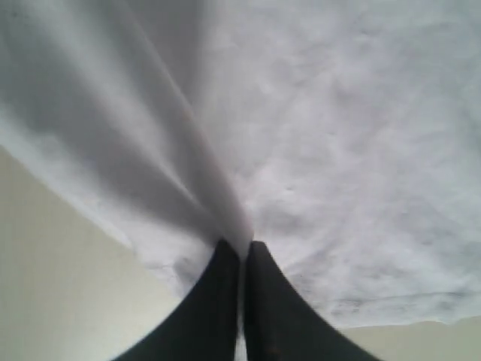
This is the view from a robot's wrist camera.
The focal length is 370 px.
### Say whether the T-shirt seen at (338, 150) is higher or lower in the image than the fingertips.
Higher.

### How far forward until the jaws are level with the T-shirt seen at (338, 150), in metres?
Approximately 0.066 metres.

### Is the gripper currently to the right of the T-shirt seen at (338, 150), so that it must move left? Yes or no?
No.

